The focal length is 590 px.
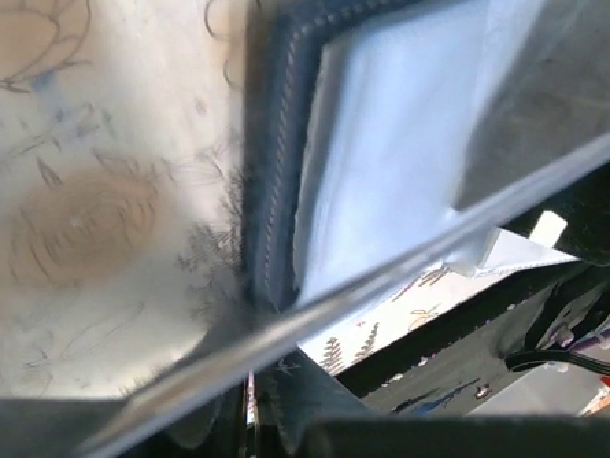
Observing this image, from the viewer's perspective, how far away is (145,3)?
8.3 centimetres

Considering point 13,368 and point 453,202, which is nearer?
point 13,368

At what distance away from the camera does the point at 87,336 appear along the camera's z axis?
0.122 meters

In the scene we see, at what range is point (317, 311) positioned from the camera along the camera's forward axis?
0.512 feet

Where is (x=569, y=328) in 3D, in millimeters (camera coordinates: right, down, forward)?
(153, 58, 354)

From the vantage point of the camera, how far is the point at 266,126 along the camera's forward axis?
11.3 cm

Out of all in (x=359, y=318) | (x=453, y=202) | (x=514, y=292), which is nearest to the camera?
(x=453, y=202)

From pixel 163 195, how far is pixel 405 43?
0.052 metres

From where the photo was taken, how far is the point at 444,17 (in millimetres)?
112

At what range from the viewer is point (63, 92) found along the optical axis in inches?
3.30

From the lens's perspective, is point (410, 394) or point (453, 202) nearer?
point (453, 202)

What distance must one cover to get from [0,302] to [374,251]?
0.085 meters

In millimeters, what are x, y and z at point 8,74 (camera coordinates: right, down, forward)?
(-40, -21, 77)

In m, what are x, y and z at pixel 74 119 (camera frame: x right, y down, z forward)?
(-0.035, -0.017, 0.088)

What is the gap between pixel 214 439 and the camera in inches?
2.49

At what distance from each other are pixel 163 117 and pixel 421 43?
0.050m

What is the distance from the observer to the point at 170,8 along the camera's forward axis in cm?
8.6

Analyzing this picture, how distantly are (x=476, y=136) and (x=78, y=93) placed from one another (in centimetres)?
9.2

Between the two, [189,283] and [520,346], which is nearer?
[189,283]

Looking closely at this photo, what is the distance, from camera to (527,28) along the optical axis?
131 mm

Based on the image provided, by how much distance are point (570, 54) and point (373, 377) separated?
150 millimetres

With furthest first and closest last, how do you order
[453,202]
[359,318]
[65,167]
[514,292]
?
1. [514,292]
2. [359,318]
3. [453,202]
4. [65,167]

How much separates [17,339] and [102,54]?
0.196 feet
